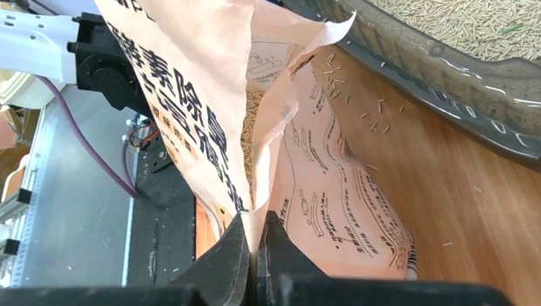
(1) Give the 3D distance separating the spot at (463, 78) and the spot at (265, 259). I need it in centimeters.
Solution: approximately 16.3 cm
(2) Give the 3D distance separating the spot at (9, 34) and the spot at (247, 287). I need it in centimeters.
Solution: approximately 43.4 cm
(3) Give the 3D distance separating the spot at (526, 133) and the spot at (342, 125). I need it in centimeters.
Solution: approximately 17.0 cm
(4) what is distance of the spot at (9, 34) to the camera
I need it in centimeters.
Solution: approximately 38.5 cm
